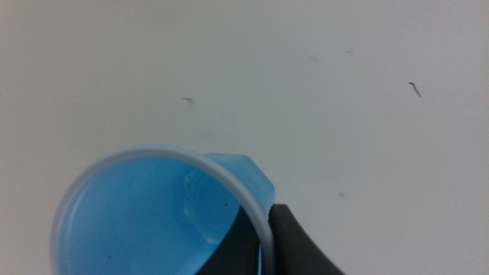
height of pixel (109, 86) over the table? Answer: Pixel (109, 86) is 3.3cm above the table.
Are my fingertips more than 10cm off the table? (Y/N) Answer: Y
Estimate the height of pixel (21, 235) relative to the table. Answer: Pixel (21, 235) is 2.4cm above the table.
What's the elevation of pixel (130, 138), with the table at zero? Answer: Relative to the table, the height of pixel (130, 138) is 3.0cm.
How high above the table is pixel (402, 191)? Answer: Relative to the table, the height of pixel (402, 191) is 0.0cm.
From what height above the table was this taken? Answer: The camera is 34.2cm above the table.
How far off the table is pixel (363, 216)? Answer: Relative to the table, the height of pixel (363, 216) is 0.0cm.
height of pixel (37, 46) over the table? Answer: Measured up from the table, pixel (37, 46) is at 3.4cm.
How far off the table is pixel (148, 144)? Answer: Measured up from the table, pixel (148, 144) is at 3.0cm.
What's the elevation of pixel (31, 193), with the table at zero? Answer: Measured up from the table, pixel (31, 193) is at 2.6cm.
